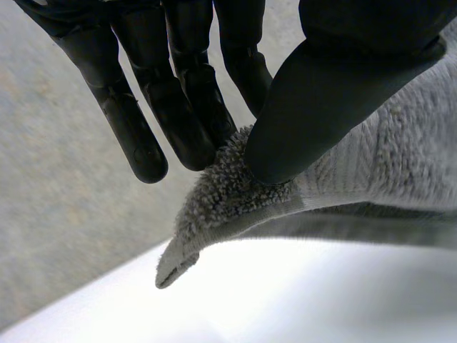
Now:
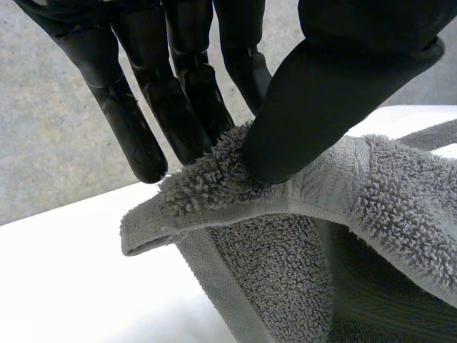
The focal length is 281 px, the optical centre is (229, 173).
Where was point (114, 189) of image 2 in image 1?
[141, 253]
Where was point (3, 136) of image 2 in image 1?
[38, 226]
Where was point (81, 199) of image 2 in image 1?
[112, 268]
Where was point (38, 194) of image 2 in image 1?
[74, 272]
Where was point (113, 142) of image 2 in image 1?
[135, 212]
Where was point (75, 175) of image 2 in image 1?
[104, 248]
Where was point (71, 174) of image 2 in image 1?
[100, 248]
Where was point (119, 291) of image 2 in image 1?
out of view
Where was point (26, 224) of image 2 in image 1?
[69, 304]
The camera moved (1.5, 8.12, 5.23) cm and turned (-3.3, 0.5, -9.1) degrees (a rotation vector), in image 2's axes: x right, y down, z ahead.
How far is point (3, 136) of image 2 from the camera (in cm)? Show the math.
Same point in image 1: (38, 226)
Lens distortion: small
Without the rotation = (38, 226) rotated by (3.3, -0.5, 9.1) degrees = (31, 179)
Parallax in y = 179 - 136 = 43 px
Pixels from centre = 179 - 173 = 6 px
Depth = (focal length · move down - pixels from centre · move ahead) / parallax = (281 · 8.12 - 6 · 5.23) / 43 = (2281.72 - 31.38) / 43 = 2250.34 / 43 = 52.3 cm
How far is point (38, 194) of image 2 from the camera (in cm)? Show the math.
Same point in image 1: (74, 272)
Lens distortion: small
Without the rotation = (74, 272) rotated by (3.3, -0.5, 9.1) degrees = (61, 229)
Parallax in y = 229 - 194 = 35 px
Pixels from centre = 229 - 173 = 56 px
Depth = (focal length · move down - pixels from centre · move ahead) / parallax = (281 · 8.12 - 56 · 5.23) / 35 = (2281.72 - 292.88) / 35 = 1988.84 / 35 = 56.8 cm
